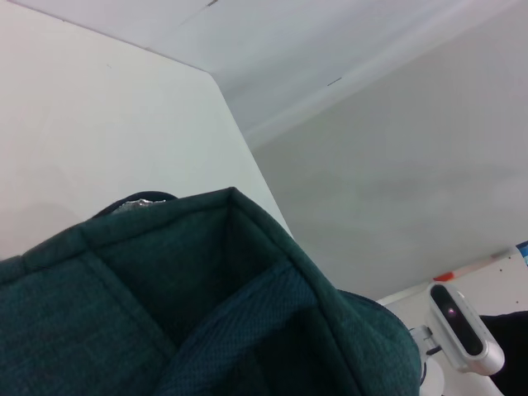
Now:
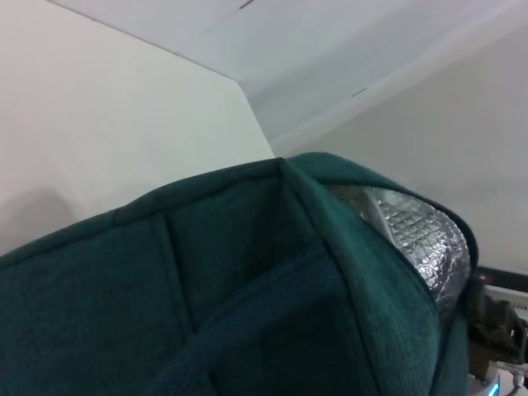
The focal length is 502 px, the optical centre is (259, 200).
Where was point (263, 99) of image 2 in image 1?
[237, 90]
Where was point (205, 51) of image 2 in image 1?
[176, 46]
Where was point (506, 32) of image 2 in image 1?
[476, 23]
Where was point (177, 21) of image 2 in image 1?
[146, 19]
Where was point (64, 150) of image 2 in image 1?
[34, 147]
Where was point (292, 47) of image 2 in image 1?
[262, 41]
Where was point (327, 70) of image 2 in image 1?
[299, 62]
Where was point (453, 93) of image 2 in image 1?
[425, 83]
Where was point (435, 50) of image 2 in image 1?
[406, 42]
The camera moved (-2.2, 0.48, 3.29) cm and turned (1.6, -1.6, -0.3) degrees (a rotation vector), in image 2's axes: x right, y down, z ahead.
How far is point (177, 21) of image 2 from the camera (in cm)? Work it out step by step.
Match in image 1: (146, 19)
Lens distortion: small
Without the rotation = (146, 19) rotated by (-1.6, 1.6, 0.3) degrees = (163, 35)
Shift in x = 163 - 177 = -14 px
Pixels from centre = 163 - 259 = -96 px
Depth = (focal length * move right - pixels from centre * move ahead) / shift = (502 * (-2.2) - (-96) * 3.29) / (-14) = (-1104.4 - (-315.84)) / (-14) = -788.56 / (-14) = 56.3 cm
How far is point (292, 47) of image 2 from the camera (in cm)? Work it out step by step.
Match in image 1: (262, 41)
Lens distortion: small
Without the rotation = (262, 41) rotated by (-1.6, 1.6, 0.3) degrees = (277, 56)
Shift in x = 277 - 292 = -15 px
Pixels from centre = 277 - 259 = 18 px
Depth = (focal length * move right - pixels from centre * move ahead) / shift = (502 * (-2.2) - 18 * 3.29) / (-15) = (-1104.4 - 59.22) / (-15) = -1163.62 / (-15) = 77.6 cm
